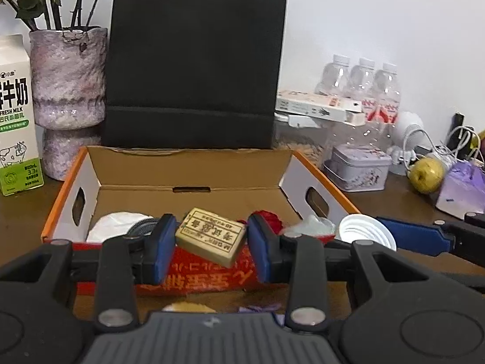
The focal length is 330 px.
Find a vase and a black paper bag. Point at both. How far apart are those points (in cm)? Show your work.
Vase: at (66, 58), depth ~ 41.1 cm
Black paper bag: at (193, 58), depth ~ 45.4 cm
Gap in the image plane ~ 17.4 cm
Depth gap = 45.4 - 41.1 = 4.3 cm
Distance = sqrt(gap in the image plane**2 + depth gap**2) = sqrt(17.4**2 + 4.3**2) = 17.9 cm
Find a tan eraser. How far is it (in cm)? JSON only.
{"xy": [213, 237], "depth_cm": 14.8}
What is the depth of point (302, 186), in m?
0.462
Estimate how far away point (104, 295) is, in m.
0.067
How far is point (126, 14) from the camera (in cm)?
42.3
